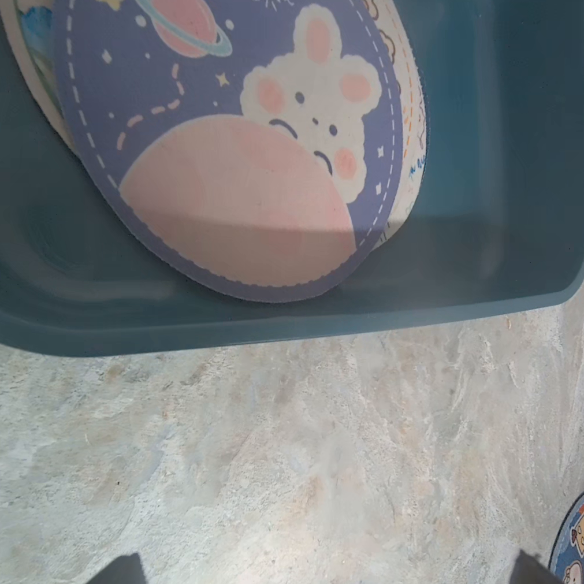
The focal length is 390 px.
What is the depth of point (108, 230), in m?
0.173
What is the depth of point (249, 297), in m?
0.200
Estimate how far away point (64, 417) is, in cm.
16.8
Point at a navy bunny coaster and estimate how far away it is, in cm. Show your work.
Location: (245, 163)
Edge pixels: (74, 142), (402, 142)
Size in the image = 402 - 74 = 328 px
Physical size: about 17.3 cm
Depth = focal length * physical size / size in the image = 390 * 17.3 / 328 = 20.6 cm
